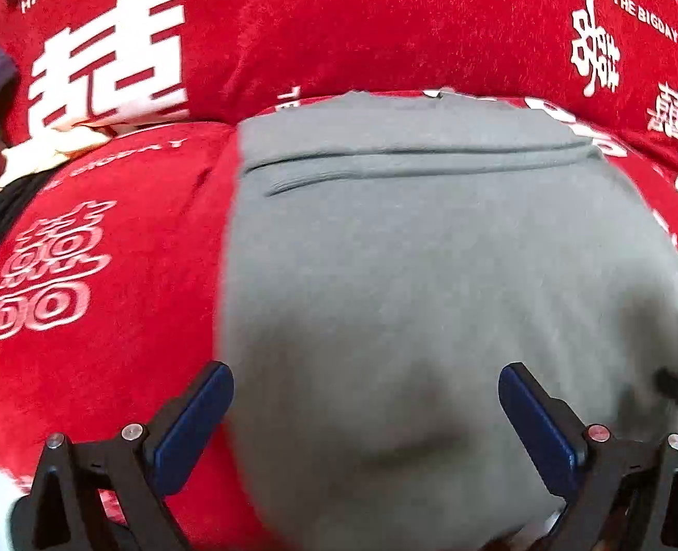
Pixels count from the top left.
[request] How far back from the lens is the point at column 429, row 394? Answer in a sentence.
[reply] The depth of the point at column 429, row 394 is 153 millimetres.
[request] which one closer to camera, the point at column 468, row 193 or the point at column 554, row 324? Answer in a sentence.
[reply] Of the point at column 468, row 193 and the point at column 554, row 324, the camera is closer to the point at column 554, row 324.
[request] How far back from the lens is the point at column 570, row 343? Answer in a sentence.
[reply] The range from the camera to the point at column 570, row 343 is 161 millimetres.
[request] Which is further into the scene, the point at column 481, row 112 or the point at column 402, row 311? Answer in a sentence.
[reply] Between the point at column 481, row 112 and the point at column 402, row 311, the more distant from the lens is the point at column 481, row 112.
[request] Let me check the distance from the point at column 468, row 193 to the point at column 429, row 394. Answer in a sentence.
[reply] A string stretched from the point at column 468, row 193 to the point at column 429, row 394 would measure 164 millimetres.
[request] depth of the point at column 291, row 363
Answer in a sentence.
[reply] The point at column 291, row 363 sits 169 millimetres from the camera.
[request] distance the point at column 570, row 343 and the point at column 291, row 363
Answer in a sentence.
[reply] The point at column 570, row 343 and the point at column 291, row 363 are 172 millimetres apart.
